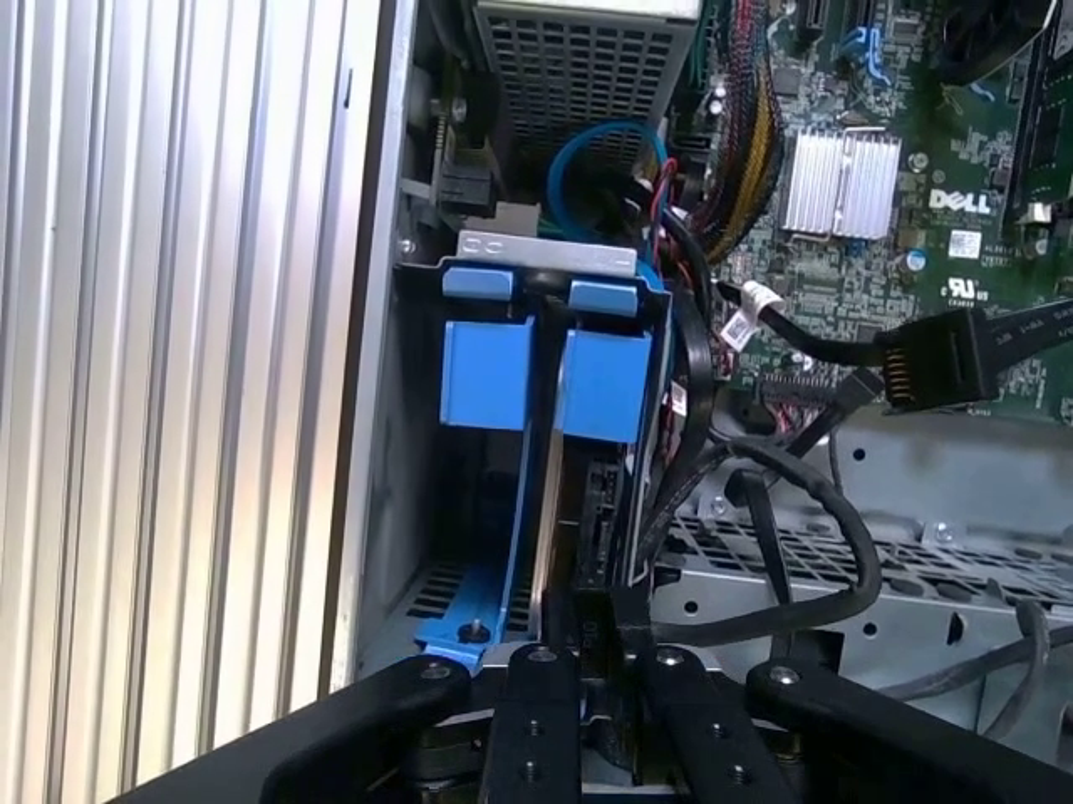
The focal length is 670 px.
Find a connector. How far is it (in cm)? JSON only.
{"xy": [941, 364], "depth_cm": 9.8}
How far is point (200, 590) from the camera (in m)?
0.331
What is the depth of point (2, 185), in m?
0.320
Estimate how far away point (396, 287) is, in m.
0.159
